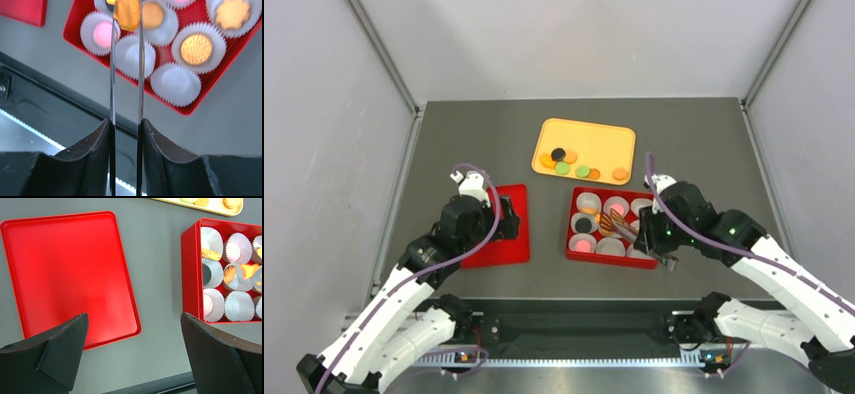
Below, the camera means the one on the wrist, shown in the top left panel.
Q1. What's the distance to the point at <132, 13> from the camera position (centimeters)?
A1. 14.1 cm

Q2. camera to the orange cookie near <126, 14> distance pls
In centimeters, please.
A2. 14.1 cm

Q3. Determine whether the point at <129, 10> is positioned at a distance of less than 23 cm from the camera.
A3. Yep

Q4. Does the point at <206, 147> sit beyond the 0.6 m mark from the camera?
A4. Nope

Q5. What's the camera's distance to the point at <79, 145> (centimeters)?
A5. 8.4 cm

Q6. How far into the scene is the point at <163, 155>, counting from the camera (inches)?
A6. 2.6 in

